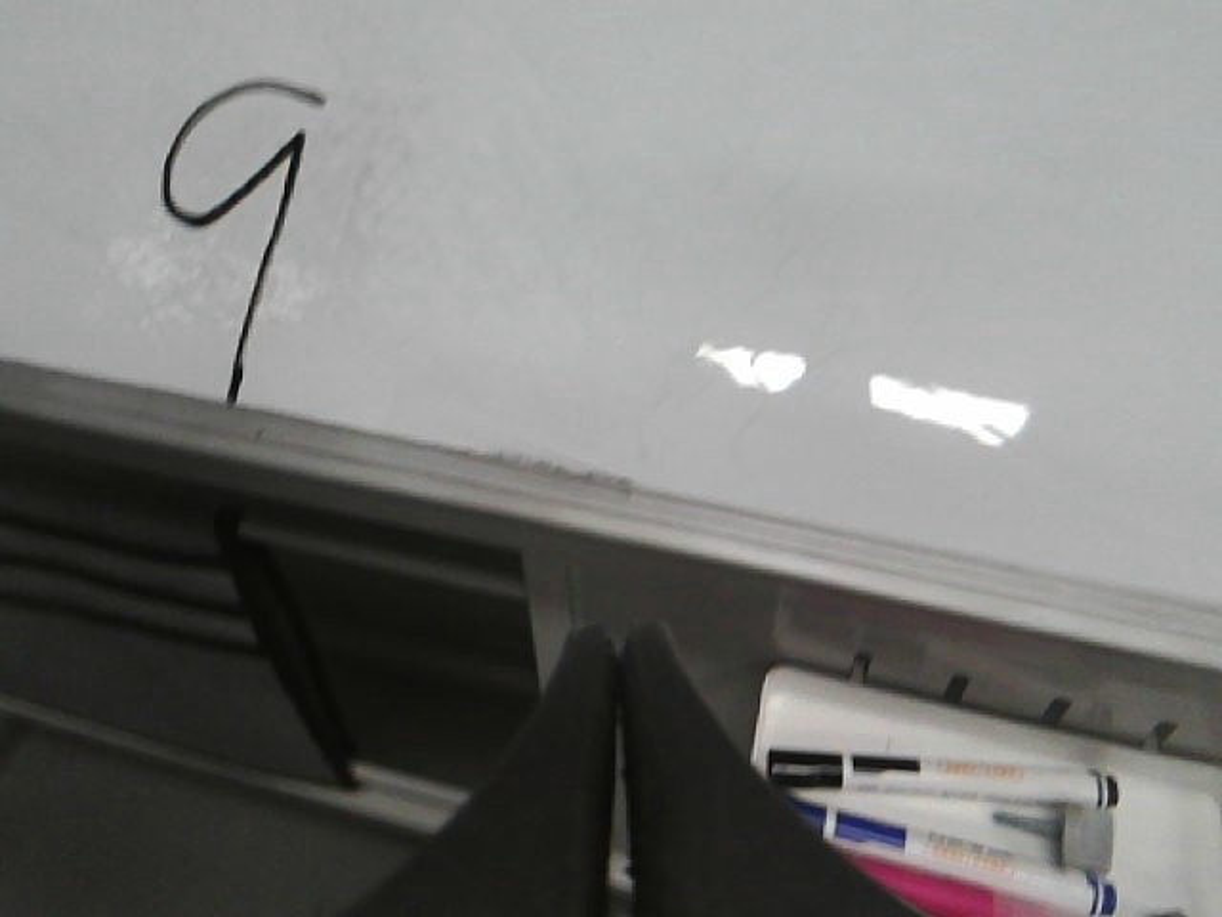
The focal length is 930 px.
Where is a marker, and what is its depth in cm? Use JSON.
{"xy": [1083, 788], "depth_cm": 39.2}
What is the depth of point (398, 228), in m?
0.314
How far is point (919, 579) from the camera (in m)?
0.287
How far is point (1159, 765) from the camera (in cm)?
39.9
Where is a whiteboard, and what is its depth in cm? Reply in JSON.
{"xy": [867, 268], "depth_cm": 28.1}
